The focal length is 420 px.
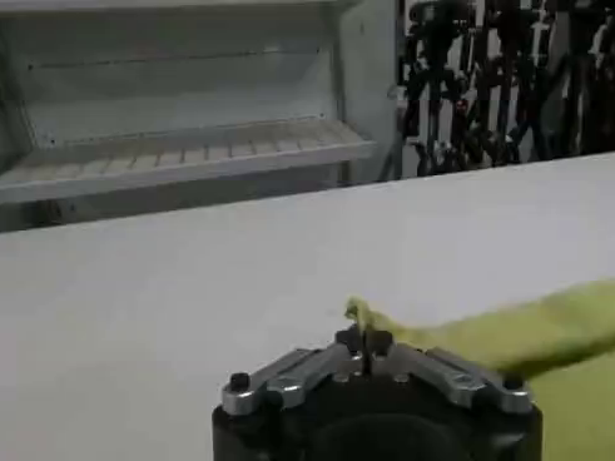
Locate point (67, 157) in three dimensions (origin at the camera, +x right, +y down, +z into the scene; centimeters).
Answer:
(-61.9, -18.9, 111.3)

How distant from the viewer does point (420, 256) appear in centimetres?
39.9

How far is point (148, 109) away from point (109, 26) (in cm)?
22.6

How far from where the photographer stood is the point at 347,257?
410 millimetres

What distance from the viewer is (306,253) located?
0.42 meters

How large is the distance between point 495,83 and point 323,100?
523 millimetres

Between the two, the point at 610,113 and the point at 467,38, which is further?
the point at 610,113

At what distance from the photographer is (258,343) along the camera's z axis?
0.994 ft

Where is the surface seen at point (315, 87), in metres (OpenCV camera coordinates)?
(0.026, -0.455, 1.318)

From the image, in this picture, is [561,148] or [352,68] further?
[561,148]

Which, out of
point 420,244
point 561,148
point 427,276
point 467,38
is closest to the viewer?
point 427,276

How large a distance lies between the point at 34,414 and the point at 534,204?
523mm

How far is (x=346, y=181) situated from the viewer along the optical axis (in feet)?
4.67

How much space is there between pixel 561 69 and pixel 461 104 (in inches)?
21.53

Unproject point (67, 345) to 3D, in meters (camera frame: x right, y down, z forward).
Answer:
(-0.180, 0.086, 0.321)

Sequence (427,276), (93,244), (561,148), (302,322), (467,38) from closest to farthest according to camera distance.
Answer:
1. (302,322)
2. (427,276)
3. (93,244)
4. (467,38)
5. (561,148)

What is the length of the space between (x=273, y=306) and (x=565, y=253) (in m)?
0.28

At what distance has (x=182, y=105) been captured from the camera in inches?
49.83

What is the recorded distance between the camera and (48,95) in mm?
1188

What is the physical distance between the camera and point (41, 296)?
0.39 m

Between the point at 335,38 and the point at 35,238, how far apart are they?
102.1cm

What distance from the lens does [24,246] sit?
49.0 cm

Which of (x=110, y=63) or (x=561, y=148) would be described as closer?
(x=110, y=63)
